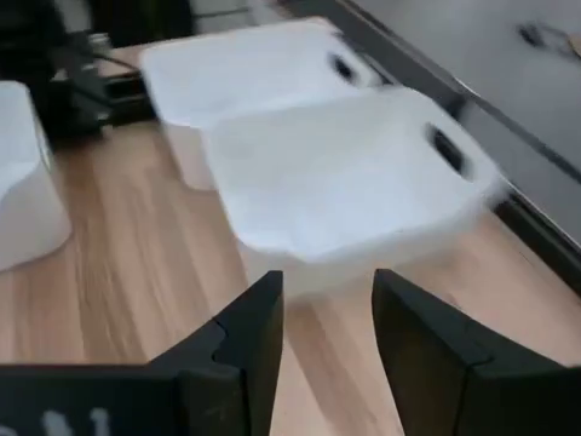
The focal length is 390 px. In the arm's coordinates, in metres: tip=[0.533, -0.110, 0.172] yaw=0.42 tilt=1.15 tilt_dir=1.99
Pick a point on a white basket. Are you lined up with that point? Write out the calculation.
White basket: at (350, 200)
Spot straight below the gripper: below the picture
Gap right in the picture ≈ 0.051 m
Gap up in the picture ≈ 0.215 m
Picture right, in the arm's axes = (cos(yaw), sin(yaw)) = (cos(0.42), sin(0.42)) = (0.913, 0.408)
Picture up, in the arm's axes = (-sin(yaw), cos(yaw)) = (-0.408, 0.913)
Move = gap right × picture right + gap up × picture up = 0.051 × (0.913, 0.408) + 0.215 × (-0.408, 0.913) = (-0.041, 0.217) m
Goal = tip + move = (0.533, -0.110) + (-0.041, 0.217) = (0.492, 0.107) m
Length of the move = √((-0.041)² + 0.217²) = 0.221 m
Lined up (within 0.02 m)? 0.221 ≥ 0.02, so no
